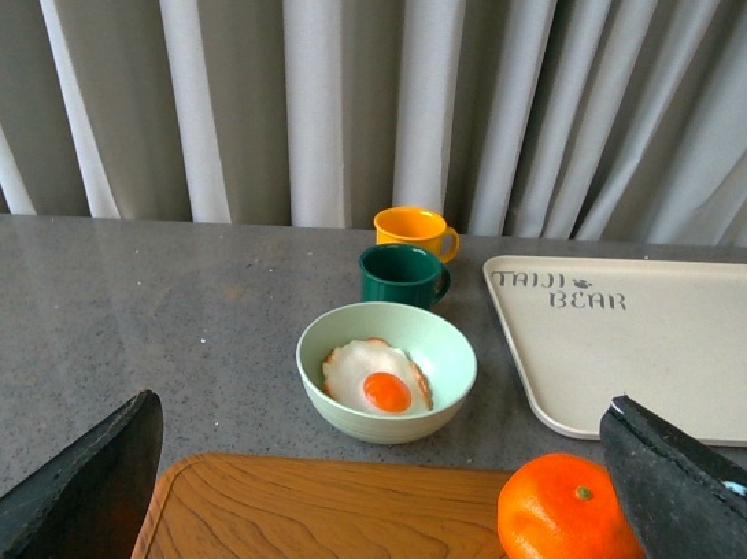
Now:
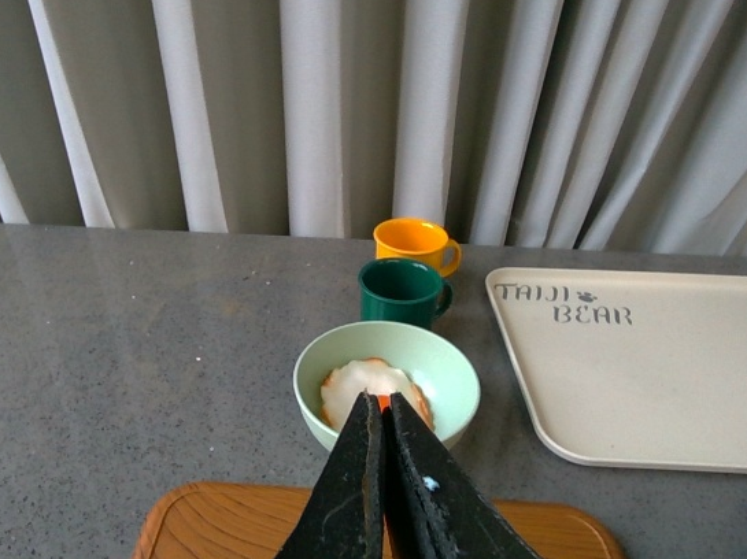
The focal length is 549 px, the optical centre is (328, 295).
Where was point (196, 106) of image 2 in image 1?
[201, 97]
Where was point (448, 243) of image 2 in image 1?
[447, 230]
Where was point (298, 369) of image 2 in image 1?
[300, 346]
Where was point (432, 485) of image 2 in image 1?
on the gripper
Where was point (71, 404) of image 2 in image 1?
[80, 382]
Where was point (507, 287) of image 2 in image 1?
[504, 274]
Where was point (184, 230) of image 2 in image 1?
[188, 221]
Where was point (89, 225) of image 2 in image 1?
[95, 216]
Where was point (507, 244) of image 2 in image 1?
[505, 234]
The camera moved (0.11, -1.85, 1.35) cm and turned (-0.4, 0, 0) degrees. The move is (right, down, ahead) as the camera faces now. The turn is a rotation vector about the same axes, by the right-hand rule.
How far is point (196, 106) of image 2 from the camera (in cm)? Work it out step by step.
Same point in image 1: (201, 97)
Lens distortion: small
Without the rotation = (201, 97) rotated by (0.4, 0, 0) degrees = (201, 93)
Parallax in y = 93 - 106 = -13 px
Pixels from centre = 93 - 295 = -202 px
Depth = (focal length * move down - pixels from centre * move ahead) / parallax = (549 * (-1.85) - (-202) * 1.35) / (-13) = (-1015.65 - (-272.7)) / (-13) = -742.95 / (-13) = 57.2 cm
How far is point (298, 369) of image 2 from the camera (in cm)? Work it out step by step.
Same point in image 1: (300, 346)
Lens distortion: small
Without the rotation = (300, 346) rotated by (0.4, 0, 0) degrees = (300, 342)
Parallax in y = 342 - 369 = -27 px
Pixels from centre = 342 - 295 = 47 px
Depth = (focal length * move down - pixels from centre * move ahead) / parallax = (549 * (-1.85) - 47 * 1.35) / (-27) = (-1015.65 - 63.45) / (-27) = -1079.1 / (-27) = 40.0 cm
